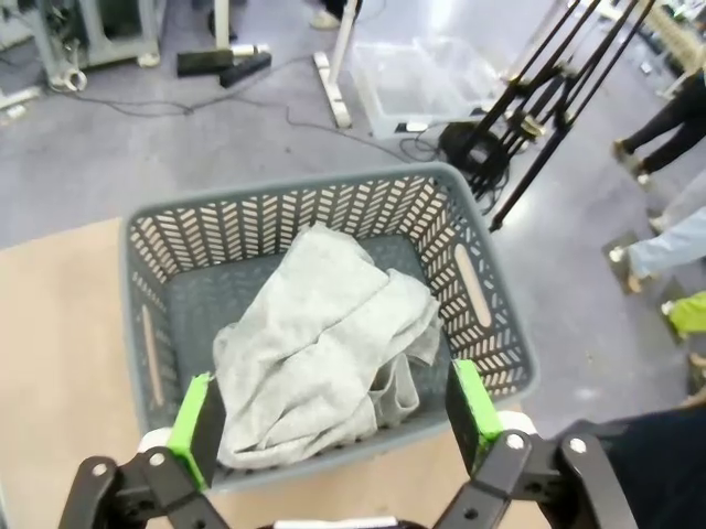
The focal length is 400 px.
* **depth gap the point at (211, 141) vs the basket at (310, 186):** 1162 mm
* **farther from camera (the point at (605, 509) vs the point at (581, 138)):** the point at (581, 138)
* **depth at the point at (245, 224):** 355 mm
